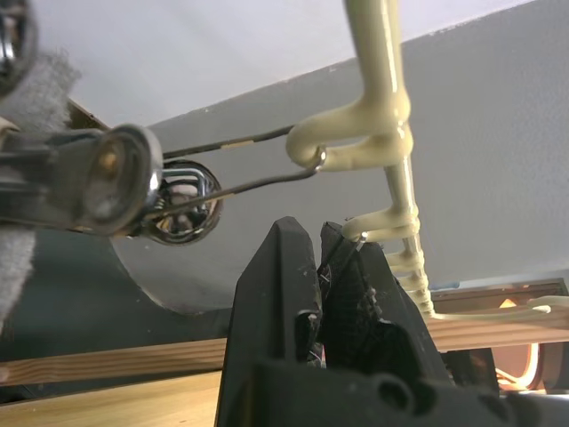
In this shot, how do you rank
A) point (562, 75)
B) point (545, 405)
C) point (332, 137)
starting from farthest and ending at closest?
point (562, 75) > point (332, 137) > point (545, 405)

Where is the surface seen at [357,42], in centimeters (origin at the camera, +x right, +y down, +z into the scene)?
(1.5, -3.3, 6.7)

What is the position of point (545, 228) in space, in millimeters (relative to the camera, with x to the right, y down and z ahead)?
(418, 22, 546)

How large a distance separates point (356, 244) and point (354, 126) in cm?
2.7

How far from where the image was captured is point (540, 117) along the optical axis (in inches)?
20.57

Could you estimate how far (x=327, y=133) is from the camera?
73 mm

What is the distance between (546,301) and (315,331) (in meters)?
0.399

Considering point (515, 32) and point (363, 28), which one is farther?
point (515, 32)

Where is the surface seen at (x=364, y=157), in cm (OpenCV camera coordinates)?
(1.8, -1.2, 7.6)

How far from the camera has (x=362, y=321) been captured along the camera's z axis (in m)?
0.066

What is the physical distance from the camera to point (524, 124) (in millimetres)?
533

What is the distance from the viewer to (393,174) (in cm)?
7.9

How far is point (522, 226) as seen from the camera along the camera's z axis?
557mm

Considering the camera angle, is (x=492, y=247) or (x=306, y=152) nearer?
(x=306, y=152)

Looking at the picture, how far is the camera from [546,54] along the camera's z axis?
1.669ft

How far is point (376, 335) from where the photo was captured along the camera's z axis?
0.064 meters

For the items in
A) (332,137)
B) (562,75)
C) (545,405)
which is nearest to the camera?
(545,405)

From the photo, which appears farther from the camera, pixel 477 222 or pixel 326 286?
pixel 477 222

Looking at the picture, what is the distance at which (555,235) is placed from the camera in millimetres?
544

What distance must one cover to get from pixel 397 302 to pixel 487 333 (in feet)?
1.140

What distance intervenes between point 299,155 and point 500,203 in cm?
60.3

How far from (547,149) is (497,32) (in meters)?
0.196

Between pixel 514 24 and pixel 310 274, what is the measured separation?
2.108ft
